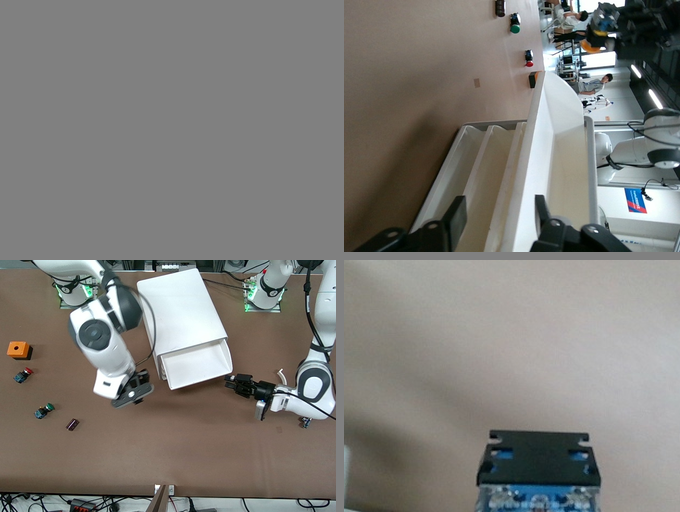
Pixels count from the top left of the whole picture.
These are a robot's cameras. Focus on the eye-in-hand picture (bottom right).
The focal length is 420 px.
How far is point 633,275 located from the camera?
0.419 m

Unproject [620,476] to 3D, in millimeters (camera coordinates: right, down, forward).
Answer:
(112, 94, 422)

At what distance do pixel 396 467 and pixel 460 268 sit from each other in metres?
0.223

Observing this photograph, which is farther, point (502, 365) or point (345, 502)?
point (345, 502)

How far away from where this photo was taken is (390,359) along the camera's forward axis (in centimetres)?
46.8

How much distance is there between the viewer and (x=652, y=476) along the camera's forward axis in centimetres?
41.5

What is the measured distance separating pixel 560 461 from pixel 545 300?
1.062 feet

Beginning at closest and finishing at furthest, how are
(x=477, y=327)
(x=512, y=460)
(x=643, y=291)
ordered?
(x=512, y=460), (x=643, y=291), (x=477, y=327)

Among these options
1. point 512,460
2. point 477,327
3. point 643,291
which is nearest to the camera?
point 512,460

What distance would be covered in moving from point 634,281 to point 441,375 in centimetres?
22.3

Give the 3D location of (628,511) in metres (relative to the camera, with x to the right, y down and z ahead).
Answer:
(0.121, 0.130, 0.420)

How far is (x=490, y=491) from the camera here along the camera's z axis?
124mm

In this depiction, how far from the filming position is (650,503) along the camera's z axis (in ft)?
1.364

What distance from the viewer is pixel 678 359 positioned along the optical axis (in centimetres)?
41.1

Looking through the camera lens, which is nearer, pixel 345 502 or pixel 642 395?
pixel 642 395

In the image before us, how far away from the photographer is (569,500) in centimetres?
12.1

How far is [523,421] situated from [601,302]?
5.72 inches

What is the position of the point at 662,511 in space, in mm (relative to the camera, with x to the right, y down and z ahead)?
(156, 130, 413)

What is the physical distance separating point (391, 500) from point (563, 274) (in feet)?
0.993

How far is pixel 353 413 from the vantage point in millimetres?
475

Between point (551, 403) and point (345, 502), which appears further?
point (345, 502)

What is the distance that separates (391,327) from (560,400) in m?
0.195

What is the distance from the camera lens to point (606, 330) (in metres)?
0.424
